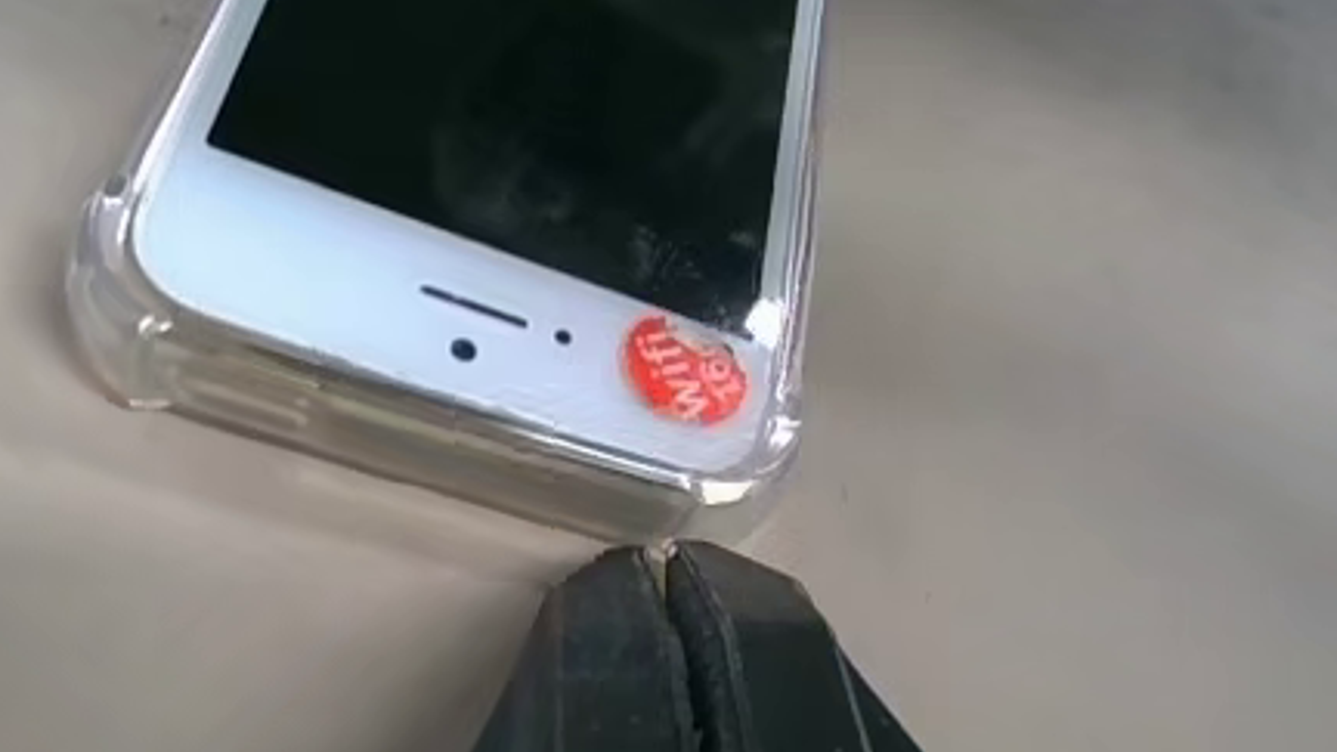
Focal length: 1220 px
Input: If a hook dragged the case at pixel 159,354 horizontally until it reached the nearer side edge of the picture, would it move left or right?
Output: left
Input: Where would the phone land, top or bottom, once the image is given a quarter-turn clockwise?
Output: top
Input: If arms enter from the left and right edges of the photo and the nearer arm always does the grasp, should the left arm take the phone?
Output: yes
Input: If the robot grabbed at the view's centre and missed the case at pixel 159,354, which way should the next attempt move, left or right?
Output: left
